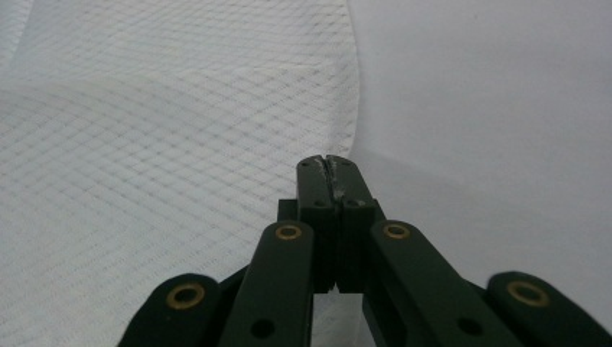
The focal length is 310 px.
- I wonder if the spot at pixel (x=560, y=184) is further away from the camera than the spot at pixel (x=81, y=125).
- No.
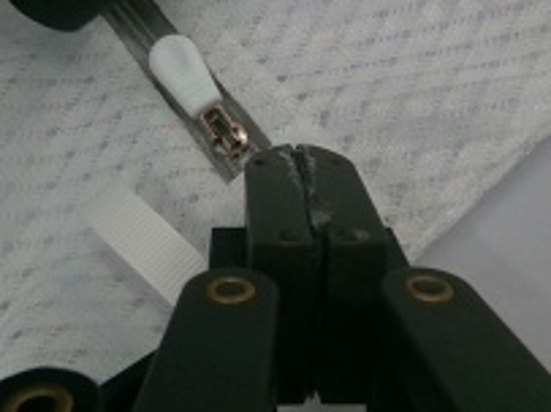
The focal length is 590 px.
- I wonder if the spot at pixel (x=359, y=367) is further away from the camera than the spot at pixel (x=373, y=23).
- No.
